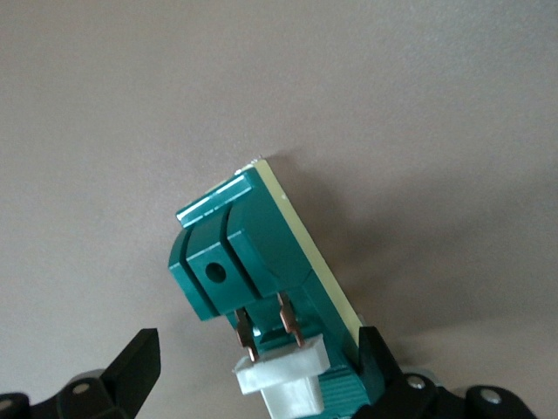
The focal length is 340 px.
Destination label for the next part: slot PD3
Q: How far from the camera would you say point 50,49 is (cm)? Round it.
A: Approx. 18 cm
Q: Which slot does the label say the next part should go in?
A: The next part should go in slot PD3.
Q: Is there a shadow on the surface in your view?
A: Yes, there is a shadow on the surface.
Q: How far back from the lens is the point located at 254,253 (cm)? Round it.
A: Approx. 12 cm
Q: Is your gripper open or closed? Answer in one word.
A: Open
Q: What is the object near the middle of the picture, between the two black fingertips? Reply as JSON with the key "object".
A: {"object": "teal block-shaped part with a pale yellow edge, two metal pins and a white piece"}
